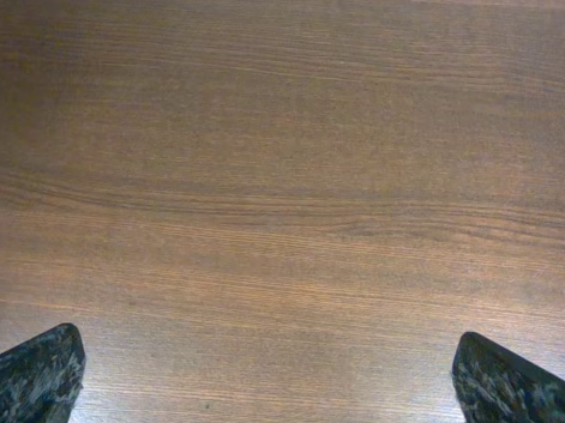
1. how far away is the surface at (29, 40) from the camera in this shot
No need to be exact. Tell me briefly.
449 millimeters or so.
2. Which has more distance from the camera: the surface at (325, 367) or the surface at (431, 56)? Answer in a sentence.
The surface at (431, 56) is more distant.
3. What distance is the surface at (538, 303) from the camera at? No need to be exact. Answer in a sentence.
It's about 387 millimeters away.
